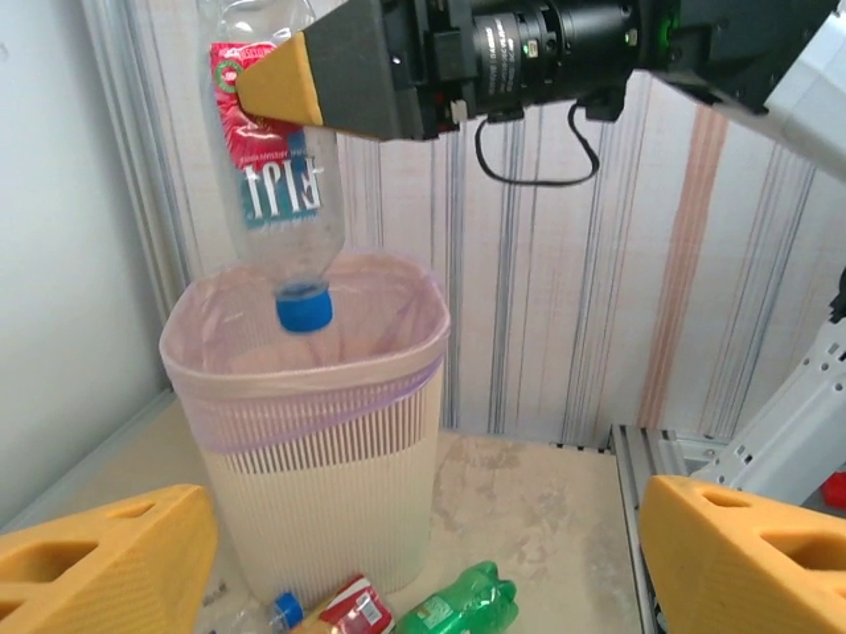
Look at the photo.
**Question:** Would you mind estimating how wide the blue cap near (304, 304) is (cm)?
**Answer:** Approximately 2.9 centimetres.

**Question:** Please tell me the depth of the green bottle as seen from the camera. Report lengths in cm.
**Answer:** It's about 46.4 centimetres away.

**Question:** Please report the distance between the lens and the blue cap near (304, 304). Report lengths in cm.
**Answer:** That's 27.4 centimetres.

